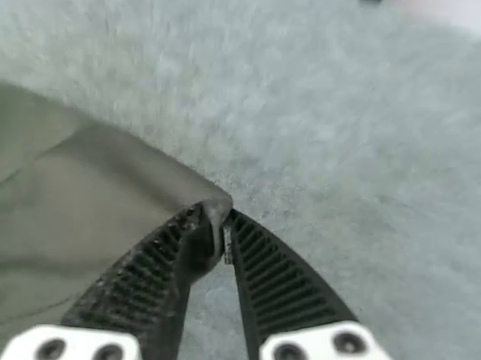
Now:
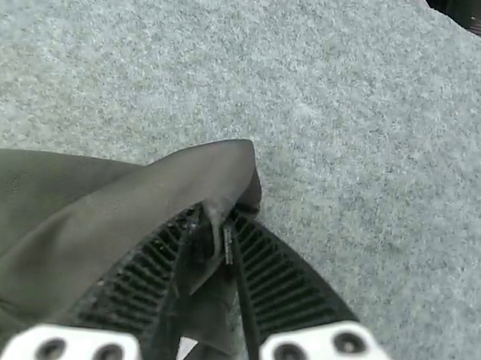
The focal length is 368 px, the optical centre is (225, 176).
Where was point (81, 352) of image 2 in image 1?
on the gripper
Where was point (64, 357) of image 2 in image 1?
on the gripper
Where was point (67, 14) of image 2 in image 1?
out of view
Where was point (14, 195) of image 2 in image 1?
out of view
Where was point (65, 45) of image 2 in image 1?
out of view
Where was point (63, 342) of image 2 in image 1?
on the gripper
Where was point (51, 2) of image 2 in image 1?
out of view
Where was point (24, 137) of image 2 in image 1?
out of view
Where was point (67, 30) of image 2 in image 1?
out of view
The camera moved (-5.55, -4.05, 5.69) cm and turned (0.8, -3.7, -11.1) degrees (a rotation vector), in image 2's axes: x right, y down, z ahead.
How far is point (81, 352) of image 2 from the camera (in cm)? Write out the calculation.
Match in image 1: it moves with the camera, so can't triangulate
Estimated depth ≈ 7.3 cm
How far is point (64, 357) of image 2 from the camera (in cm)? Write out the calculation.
Match in image 1: it moves with the camera, so can't triangulate
Estimated depth ≈ 7.2 cm
